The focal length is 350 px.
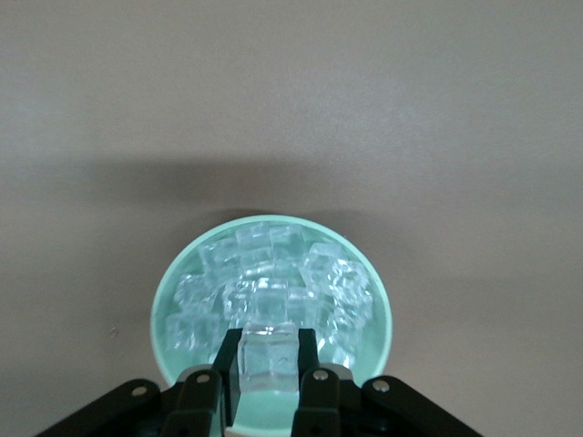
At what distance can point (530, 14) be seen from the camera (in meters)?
0.21

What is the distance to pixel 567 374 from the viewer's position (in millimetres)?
259

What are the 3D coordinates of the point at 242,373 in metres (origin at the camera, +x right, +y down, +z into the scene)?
(-0.020, 0.061, 0.139)

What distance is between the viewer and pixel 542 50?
216mm

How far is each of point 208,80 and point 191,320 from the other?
0.15 meters

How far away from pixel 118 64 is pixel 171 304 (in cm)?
15.1

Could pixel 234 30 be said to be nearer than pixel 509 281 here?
Yes

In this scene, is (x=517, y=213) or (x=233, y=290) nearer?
(x=233, y=290)

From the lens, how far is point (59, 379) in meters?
0.26

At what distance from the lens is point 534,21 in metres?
0.21

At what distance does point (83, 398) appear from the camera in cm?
26.2

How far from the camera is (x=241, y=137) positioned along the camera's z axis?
22.5cm

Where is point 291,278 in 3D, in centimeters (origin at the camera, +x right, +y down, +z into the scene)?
(-0.1, 3.3, 20.3)

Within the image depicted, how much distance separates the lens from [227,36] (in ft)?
0.70

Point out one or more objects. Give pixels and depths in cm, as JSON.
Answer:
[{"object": "dish", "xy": [169, 292], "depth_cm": 19.6}]

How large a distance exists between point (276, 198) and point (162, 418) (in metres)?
0.15

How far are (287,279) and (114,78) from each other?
16.4cm

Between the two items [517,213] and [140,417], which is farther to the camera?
[517,213]
